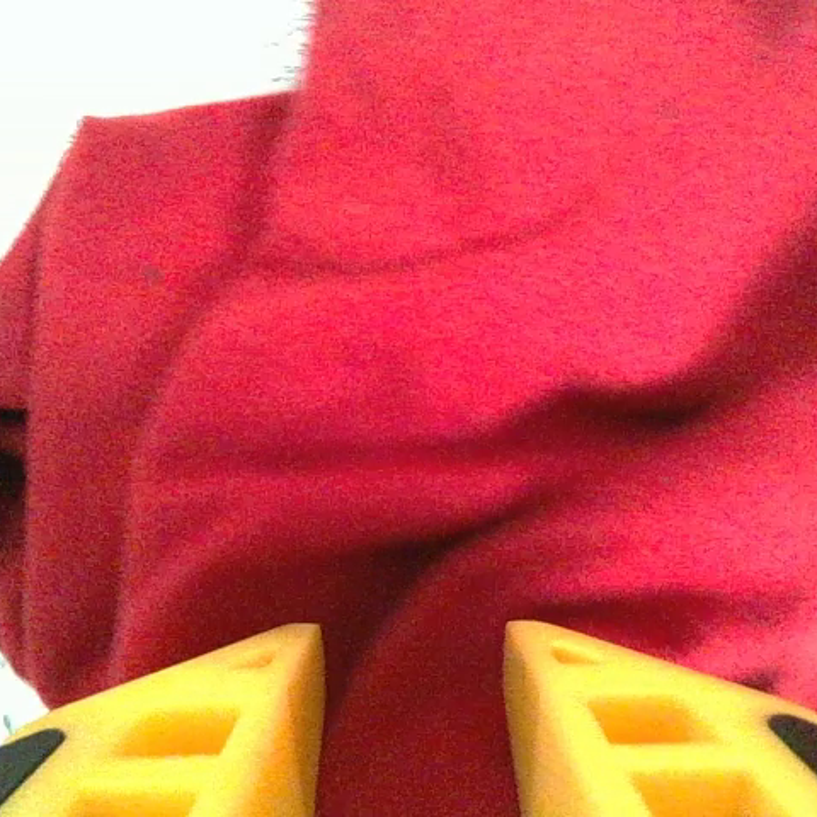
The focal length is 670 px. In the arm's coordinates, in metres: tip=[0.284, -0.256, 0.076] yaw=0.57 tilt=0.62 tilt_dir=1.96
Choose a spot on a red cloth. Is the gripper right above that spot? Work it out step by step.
Red cloth: pixel (533, 256)
Where the gripper would land: (411, 647)
Offset right in the image ≈ 0.020 m
Offset up in the image ≈ 0.059 m
Image right, in the arm's axes = (cos(yaw), sin(yaw)) = (cos(0.57), sin(0.57)) = (0.842, 0.540)
Image up, in the arm's axes = (-sin(yaw), cos(yaw)) = (-0.540, 0.842)
Move = offset right × image right + offset up × image up = 0.020 × (0.842, 0.540) + 0.059 × (-0.540, 0.842) = (-0.015, 0.060) m
Target = tip + move = (0.284, -0.256) + (-0.015, 0.060) = (0.269, -0.196) m
Length of the move = √((-0.015)² + 0.060²) = 0.062 m
Lined up (within 0.02 m)? 0.062 ≥ 0.02, so no
